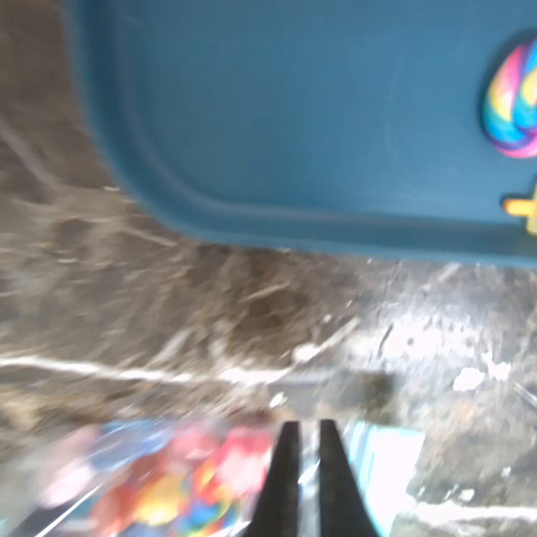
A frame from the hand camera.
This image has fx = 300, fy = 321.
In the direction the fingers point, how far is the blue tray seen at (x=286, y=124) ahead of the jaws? Looks like 31 mm.
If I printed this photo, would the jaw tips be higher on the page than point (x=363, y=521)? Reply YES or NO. YES.
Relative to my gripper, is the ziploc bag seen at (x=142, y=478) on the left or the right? Left, no doubt.
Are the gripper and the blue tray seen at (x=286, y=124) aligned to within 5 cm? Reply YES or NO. NO
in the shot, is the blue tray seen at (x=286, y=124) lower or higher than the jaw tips In the shot, the blue tray seen at (x=286, y=124) appears higher than the jaw tips.
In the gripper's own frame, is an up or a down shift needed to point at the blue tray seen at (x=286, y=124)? Move up.
